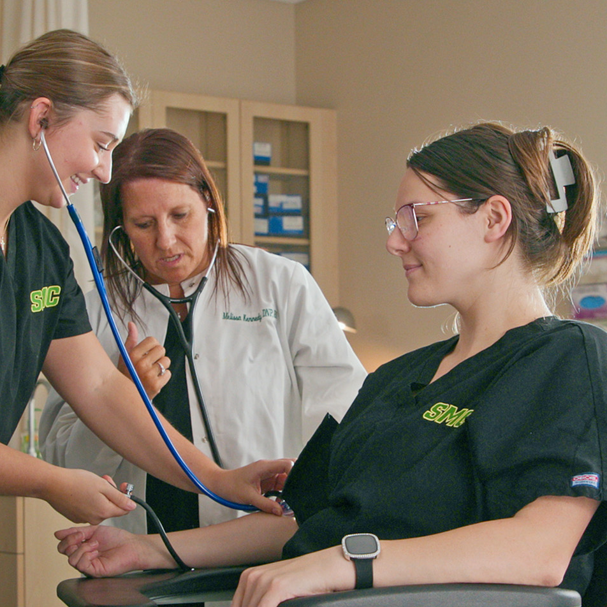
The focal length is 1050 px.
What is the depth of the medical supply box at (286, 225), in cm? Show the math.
Opposite edges: (268, 225), (304, 225)
Real size ≈ 16.1 cm
Size in the image = 304 - 268 = 36 px
Distance = focal length · real size / size in the image = 1050 · 16.1 / 36 = 469.6 cm
